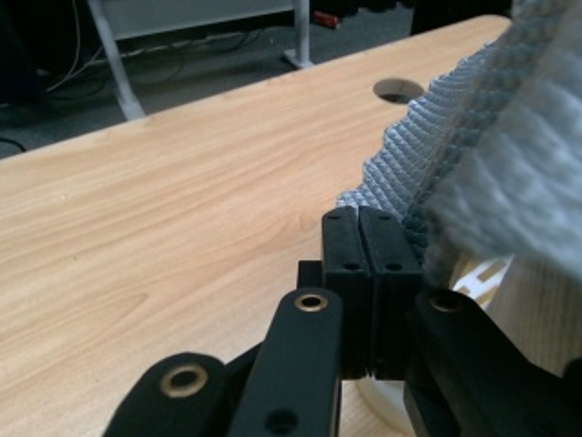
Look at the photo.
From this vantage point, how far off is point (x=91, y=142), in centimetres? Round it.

32 centimetres.

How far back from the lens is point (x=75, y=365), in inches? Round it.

8 inches.

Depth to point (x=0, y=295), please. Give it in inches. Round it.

9 inches.

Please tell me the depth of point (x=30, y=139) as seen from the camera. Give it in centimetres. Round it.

137 centimetres.

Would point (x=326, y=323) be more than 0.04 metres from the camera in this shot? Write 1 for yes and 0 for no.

1

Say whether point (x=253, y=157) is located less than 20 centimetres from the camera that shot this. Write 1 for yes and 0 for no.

0

